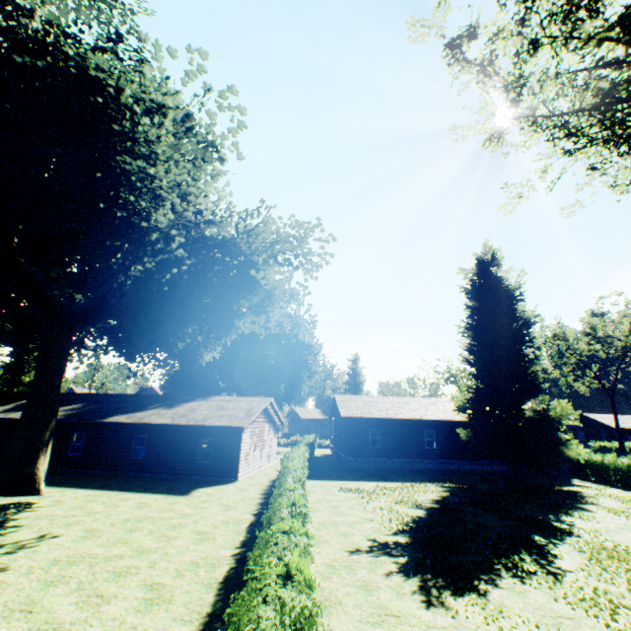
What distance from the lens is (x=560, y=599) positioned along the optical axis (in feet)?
26.2

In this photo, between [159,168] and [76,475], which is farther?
[76,475]

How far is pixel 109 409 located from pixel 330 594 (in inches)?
927

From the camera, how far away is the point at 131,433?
2305 centimetres

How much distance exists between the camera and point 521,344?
25.7 metres

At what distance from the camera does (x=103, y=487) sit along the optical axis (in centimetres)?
1833

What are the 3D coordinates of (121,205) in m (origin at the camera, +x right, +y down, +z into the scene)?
(-8.15, -4.62, 13.27)

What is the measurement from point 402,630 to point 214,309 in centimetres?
1833

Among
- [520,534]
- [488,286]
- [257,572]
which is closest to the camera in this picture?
[257,572]

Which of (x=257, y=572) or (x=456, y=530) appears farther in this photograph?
(x=456, y=530)

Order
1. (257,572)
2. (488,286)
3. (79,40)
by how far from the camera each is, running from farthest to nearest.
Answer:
1. (488,286)
2. (79,40)
3. (257,572)

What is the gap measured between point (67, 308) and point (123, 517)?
12282 millimetres

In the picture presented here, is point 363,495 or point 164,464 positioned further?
point 164,464

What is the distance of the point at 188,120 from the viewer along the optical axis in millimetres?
17953

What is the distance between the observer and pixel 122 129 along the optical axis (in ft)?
43.0

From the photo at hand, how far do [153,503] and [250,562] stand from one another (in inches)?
509

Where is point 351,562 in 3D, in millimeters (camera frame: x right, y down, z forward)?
(1108, 7602, 9711)

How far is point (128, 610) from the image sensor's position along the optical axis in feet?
22.9

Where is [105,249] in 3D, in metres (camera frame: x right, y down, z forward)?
(-8.87, -2.78, 13.36)

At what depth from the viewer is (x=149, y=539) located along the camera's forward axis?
10953 mm

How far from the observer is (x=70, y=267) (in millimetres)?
23453

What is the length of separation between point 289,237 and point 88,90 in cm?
1051

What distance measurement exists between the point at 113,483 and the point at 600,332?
190 ft
